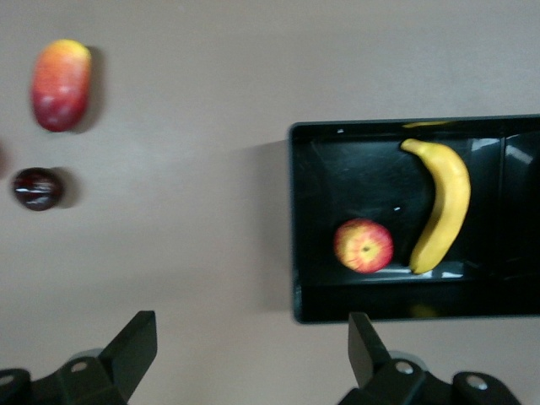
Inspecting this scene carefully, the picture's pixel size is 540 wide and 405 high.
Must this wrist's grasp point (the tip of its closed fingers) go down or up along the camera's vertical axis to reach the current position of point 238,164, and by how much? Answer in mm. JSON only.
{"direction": "up", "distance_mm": 123}

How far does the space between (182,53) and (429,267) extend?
0.455 m

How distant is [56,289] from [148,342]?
465 mm

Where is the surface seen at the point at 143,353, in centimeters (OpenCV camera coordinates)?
(-5.4, 6.1, 13.6)

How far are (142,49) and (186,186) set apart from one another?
19.8 cm

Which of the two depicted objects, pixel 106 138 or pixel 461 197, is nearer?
pixel 461 197

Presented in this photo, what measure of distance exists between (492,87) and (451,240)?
0.723 feet

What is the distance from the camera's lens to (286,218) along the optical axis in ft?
1.586

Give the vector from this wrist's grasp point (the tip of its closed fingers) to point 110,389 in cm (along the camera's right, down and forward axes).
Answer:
(-3.4, -1.3, -7.6)

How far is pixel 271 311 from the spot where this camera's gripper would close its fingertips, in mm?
356

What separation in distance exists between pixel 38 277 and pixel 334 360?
0.481 meters

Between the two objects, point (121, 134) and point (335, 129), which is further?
point (121, 134)

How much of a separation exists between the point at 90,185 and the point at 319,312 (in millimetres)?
373

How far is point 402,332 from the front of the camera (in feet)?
1.677

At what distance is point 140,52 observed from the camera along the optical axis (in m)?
0.451

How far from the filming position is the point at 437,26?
0.441 metres

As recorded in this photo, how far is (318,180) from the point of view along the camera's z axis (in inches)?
18.63

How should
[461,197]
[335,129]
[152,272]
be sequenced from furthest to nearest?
[152,272], [461,197], [335,129]

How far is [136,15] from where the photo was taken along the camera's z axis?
0.444 meters

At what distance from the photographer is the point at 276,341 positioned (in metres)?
0.513

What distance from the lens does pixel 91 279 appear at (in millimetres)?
501

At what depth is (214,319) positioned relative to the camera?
508mm

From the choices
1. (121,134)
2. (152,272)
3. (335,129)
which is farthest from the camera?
(152,272)

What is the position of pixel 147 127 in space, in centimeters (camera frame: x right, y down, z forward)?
(-17.9, -11.2, 46.5)

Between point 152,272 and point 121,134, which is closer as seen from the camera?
point 121,134

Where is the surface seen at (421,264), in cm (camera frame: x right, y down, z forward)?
(21.0, 8.2, 45.9)

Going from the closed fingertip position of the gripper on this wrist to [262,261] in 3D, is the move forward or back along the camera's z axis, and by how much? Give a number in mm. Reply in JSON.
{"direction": "forward", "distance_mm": 329}
